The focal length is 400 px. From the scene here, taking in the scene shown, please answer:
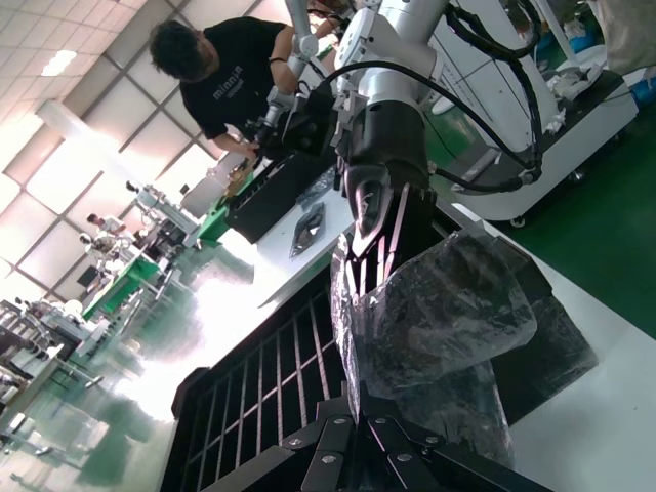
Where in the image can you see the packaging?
[441,319]

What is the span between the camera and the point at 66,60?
6186 mm

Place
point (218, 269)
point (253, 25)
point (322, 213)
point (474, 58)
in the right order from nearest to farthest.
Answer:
point (322, 213), point (474, 58), point (253, 25), point (218, 269)

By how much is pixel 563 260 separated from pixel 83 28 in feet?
23.41

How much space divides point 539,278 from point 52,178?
8125mm

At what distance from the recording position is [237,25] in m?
1.59

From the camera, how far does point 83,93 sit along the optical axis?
6.73m

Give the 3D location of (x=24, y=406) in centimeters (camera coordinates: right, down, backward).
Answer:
(-341.9, 183.6, -449.7)

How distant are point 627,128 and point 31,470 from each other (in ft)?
19.14

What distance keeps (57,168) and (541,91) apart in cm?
756.1

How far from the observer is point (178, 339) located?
391.4 cm

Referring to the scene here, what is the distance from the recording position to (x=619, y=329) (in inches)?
16.66

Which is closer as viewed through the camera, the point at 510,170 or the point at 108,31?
the point at 510,170

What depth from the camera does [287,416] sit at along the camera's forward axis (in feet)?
1.72

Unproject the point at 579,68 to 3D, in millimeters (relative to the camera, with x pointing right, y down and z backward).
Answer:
(1043, -724, -1635)

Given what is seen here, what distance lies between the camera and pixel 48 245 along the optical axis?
6.90 meters

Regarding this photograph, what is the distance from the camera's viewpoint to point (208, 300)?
4.11 metres

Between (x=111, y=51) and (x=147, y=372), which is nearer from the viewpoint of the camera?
(x=147, y=372)
